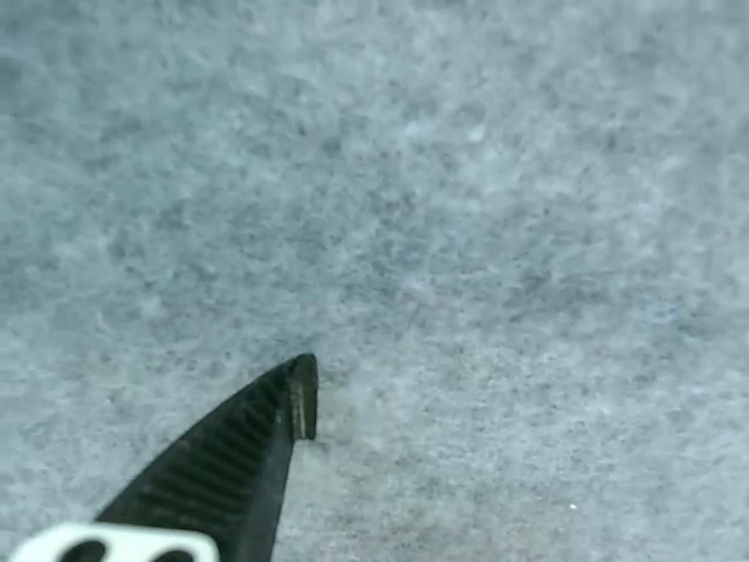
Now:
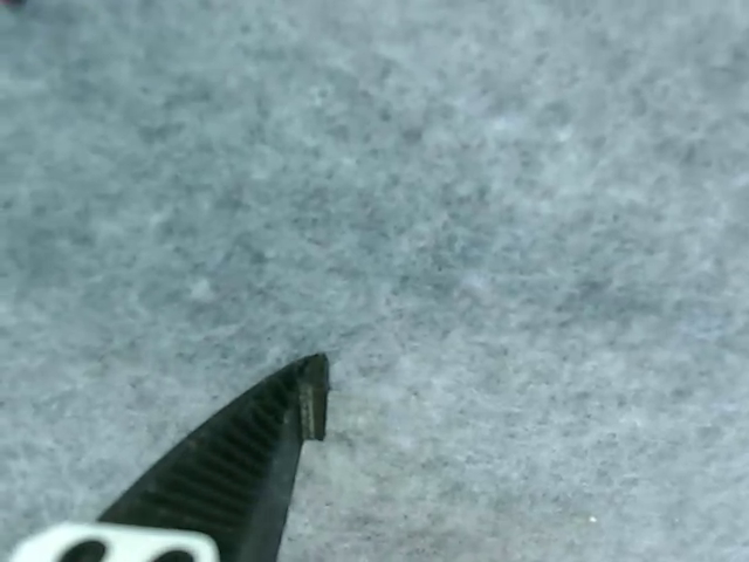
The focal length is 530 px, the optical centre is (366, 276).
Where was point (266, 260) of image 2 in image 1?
[212, 277]
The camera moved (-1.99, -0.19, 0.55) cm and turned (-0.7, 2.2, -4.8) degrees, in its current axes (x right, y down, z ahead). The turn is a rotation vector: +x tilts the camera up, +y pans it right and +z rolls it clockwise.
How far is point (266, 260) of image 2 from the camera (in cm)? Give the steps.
Same point in image 1: (212, 277)
Lens distortion: small
With the camera's turn undone = (212, 277) rotated by (0.7, -2.2, 4.8) degrees = (190, 257)
Disparity in x = 190 - 266 = -76 px
Pixels from centre = 190 - 366 = -176 px
Depth = (focal length · move right - pixels from centre · move ahead) / disparity = (530 · (-1.99) - (-176) · 0.55) / (-76) = (-1054.7 - (-96.8)) / (-76) = -957.9 / (-76) = 12.6 cm
